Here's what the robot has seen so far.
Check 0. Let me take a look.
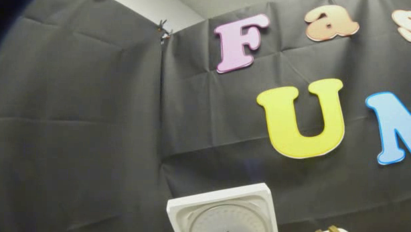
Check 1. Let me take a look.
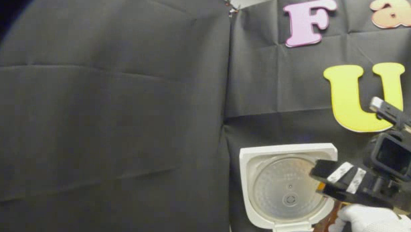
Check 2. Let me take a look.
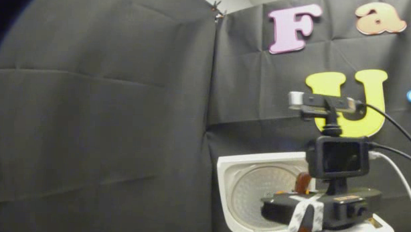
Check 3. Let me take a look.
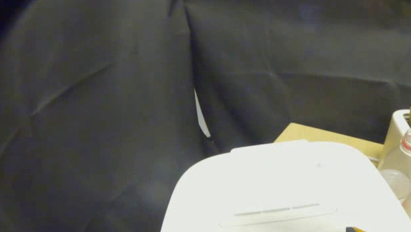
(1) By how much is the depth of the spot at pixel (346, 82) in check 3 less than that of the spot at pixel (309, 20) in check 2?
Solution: 0.492 m
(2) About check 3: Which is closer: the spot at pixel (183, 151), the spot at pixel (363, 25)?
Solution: The spot at pixel (363, 25)
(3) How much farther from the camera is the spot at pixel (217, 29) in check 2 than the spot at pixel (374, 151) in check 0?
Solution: 0.696 m
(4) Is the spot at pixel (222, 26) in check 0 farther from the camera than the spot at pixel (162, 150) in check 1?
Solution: Yes
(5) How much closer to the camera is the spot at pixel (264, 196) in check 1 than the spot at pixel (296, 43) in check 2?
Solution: 0.444 m
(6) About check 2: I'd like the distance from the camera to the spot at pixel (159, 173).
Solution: About 0.887 m
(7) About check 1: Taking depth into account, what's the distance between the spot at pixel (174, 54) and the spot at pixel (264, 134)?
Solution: About 0.618 m
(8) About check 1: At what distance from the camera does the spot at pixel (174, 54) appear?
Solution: About 0.990 m
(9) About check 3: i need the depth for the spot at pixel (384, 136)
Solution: About 0.437 m
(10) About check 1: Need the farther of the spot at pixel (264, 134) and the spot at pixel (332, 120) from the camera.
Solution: The spot at pixel (264, 134)
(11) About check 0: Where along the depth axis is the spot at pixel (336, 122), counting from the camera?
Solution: About 0.700 m
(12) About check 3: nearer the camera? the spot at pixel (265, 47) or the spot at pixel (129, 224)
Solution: The spot at pixel (265, 47)
